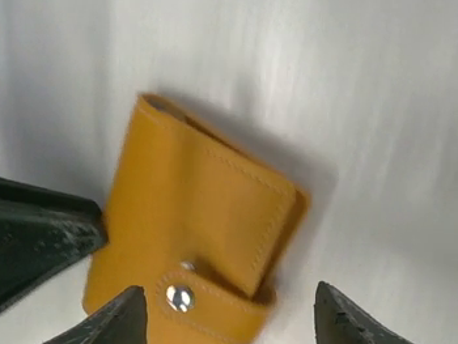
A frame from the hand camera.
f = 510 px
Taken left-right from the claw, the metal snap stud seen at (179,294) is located 2.1 cm to the left.
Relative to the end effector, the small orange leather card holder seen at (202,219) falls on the left.
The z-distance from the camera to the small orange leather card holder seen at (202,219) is 18.5 cm.
